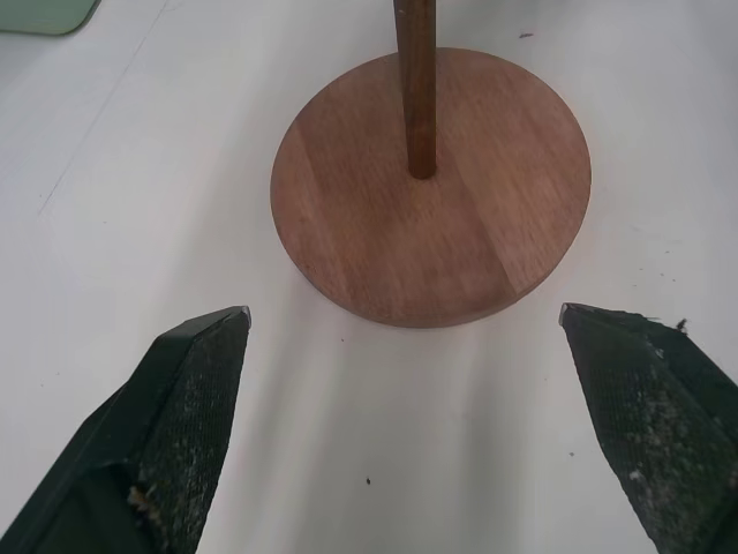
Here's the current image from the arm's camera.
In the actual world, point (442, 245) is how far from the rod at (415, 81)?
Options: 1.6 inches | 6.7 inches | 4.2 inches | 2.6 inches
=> 2.6 inches
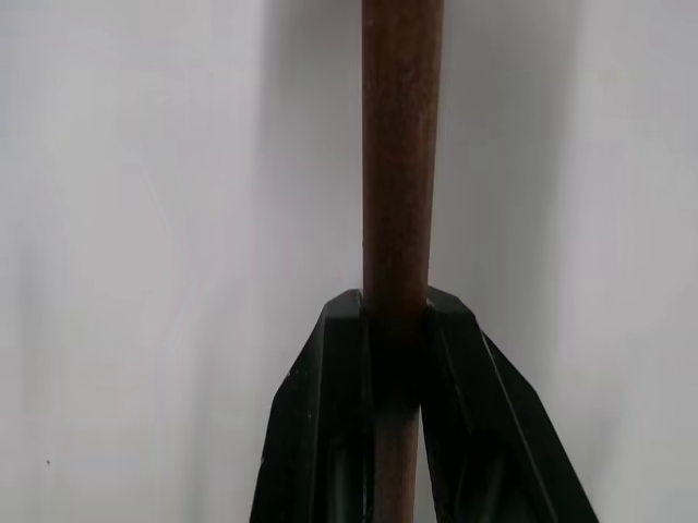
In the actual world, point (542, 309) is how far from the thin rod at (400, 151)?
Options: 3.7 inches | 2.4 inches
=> 3.7 inches
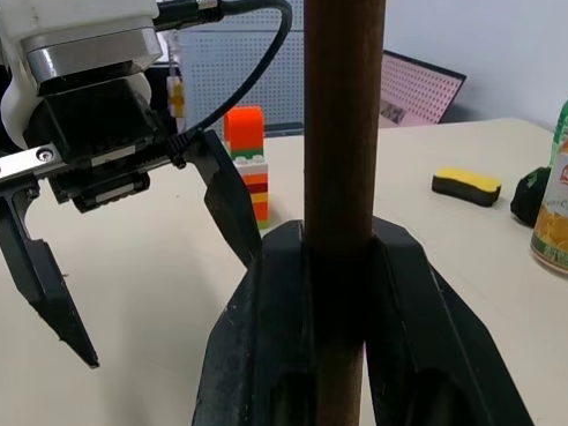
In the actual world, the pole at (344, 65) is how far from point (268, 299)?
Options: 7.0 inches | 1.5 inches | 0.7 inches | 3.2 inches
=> 1.5 inches
